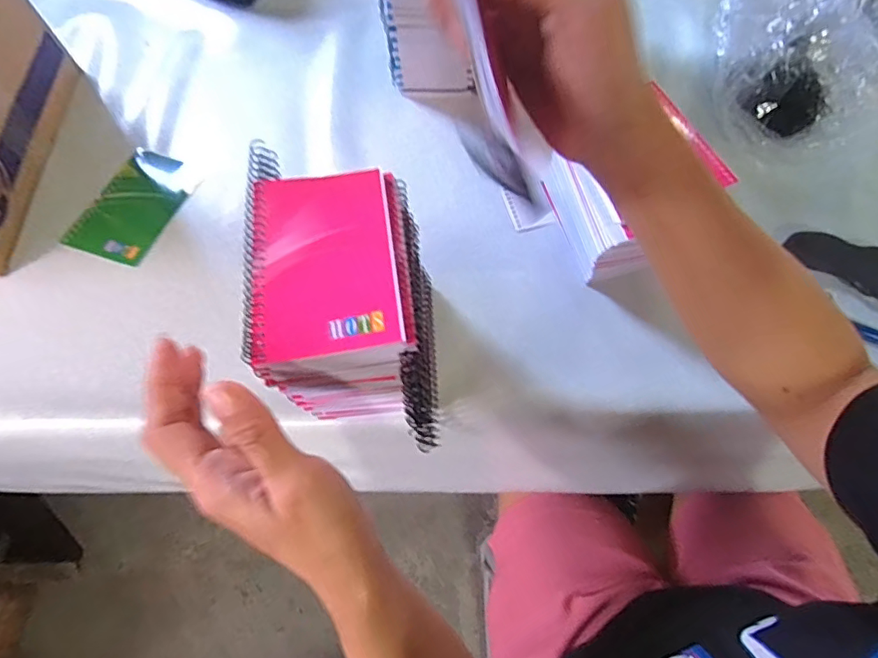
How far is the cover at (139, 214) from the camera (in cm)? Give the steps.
Edges: (169, 157), (96, 256)
True span ~ 12.4 cm
Span in pixels = sqrt((169 - 96)**2 + (256 - 157)**2) = 123 px
Focal length ~ 510 px
Distance from the camera = focal length * true span / span in pixels = 510 * 12.4 / 123 = 51.4 cm
